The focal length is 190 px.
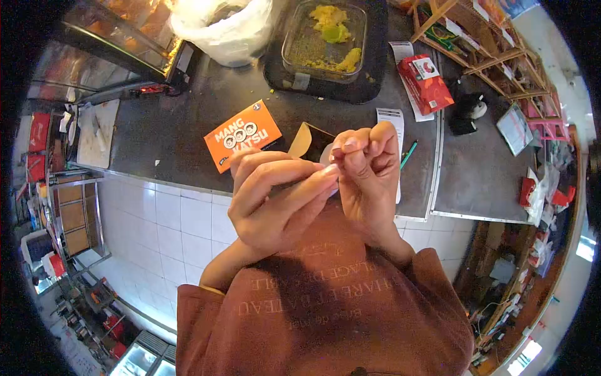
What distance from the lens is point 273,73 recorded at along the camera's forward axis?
1.511ft

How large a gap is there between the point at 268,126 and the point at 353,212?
312 mm

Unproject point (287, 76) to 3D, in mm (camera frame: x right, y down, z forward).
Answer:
(-52, -301, 461)

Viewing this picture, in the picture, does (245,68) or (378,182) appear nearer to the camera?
(378,182)

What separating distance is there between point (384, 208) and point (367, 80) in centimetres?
44.1

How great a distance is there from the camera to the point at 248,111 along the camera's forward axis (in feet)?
1.37

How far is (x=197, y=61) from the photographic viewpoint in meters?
0.41

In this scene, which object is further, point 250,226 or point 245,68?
point 245,68

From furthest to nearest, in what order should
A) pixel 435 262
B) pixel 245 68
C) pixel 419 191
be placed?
1. pixel 419 191
2. pixel 245 68
3. pixel 435 262

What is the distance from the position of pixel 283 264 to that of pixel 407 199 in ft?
1.42

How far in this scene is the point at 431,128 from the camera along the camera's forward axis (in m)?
0.48

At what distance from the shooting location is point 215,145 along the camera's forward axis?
419 millimetres

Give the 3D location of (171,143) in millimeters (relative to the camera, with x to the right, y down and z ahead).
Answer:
(-390, -127, 451)

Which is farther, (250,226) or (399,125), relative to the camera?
(399,125)

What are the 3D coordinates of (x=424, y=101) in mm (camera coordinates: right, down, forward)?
(328, -238, 424)

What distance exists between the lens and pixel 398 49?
0.43 m

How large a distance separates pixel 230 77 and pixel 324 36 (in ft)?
0.96

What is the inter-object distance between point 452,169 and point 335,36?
54.6 cm

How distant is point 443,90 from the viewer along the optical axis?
1.325 feet

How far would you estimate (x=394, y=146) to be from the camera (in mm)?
163

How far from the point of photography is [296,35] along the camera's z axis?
1.412 ft

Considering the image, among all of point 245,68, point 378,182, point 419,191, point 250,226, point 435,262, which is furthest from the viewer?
point 419,191

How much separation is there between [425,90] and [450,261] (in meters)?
1.66
